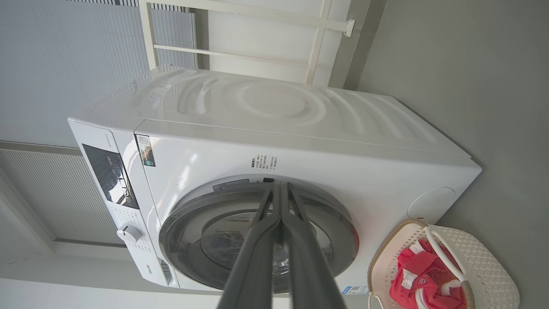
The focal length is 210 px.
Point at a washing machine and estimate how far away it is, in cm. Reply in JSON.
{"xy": [199, 134], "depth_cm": 38.1}
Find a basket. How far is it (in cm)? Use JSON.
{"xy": [490, 291], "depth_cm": 32.1}
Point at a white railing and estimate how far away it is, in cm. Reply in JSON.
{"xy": [321, 22], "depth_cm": 103.5}
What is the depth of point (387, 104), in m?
0.680
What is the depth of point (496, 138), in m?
0.414
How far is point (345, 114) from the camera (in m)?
0.547
